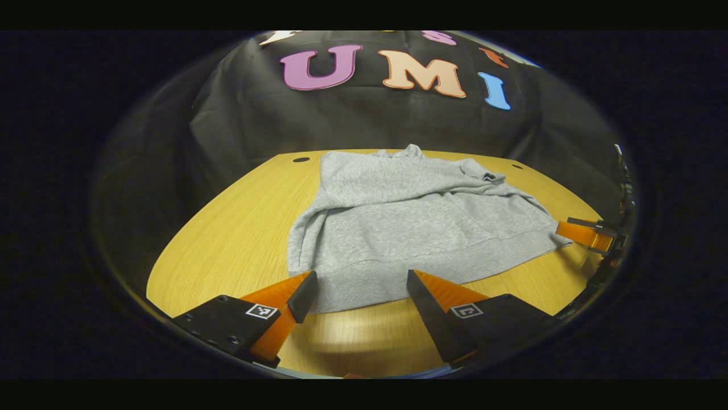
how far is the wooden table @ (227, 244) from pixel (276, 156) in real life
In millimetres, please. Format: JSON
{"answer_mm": 571}
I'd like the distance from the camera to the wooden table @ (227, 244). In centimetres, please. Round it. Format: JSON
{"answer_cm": 21}
